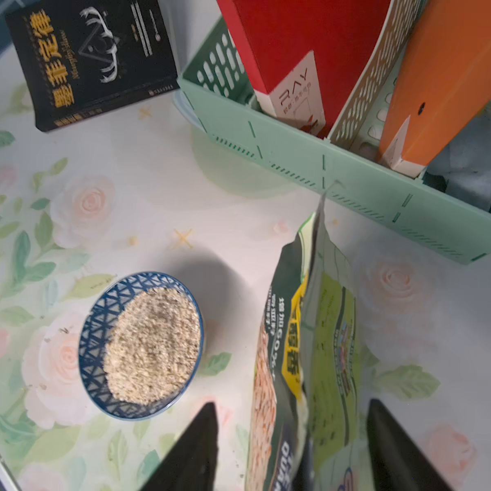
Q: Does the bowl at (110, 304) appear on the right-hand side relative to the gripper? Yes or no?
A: No.
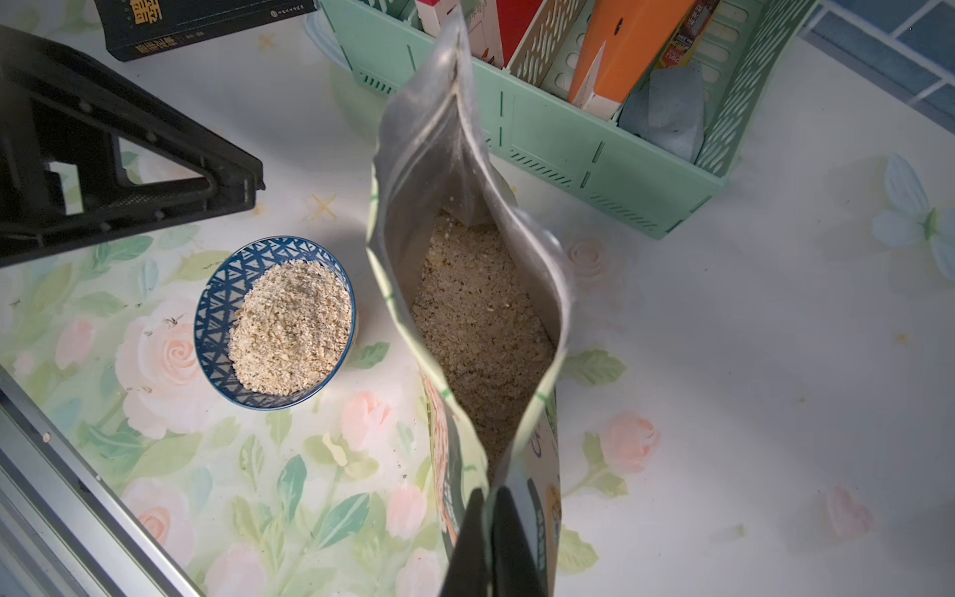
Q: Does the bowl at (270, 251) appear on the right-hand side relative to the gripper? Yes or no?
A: No.
